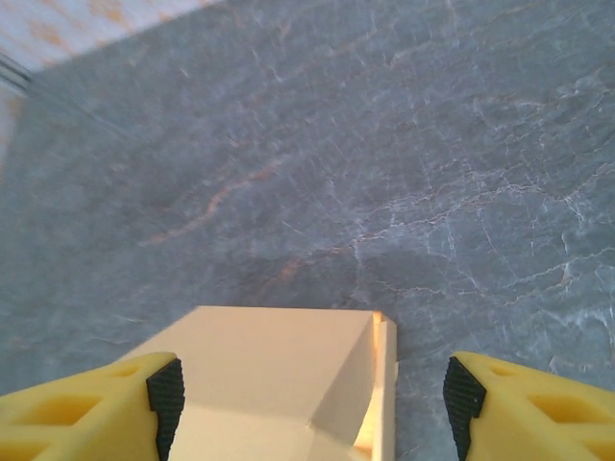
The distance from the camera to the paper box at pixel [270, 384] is 17.5 centimeters.
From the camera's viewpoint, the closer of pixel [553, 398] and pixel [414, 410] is pixel [553, 398].
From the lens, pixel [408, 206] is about 28.6 centimeters away.
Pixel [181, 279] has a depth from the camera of 36.3 centimeters.
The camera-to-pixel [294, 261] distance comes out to 31.5 centimeters.
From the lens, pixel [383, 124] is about 31.5 centimeters away.
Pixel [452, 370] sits 8.8 centimeters from the camera.
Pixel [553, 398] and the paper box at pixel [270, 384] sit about 13.1 centimeters from each other.
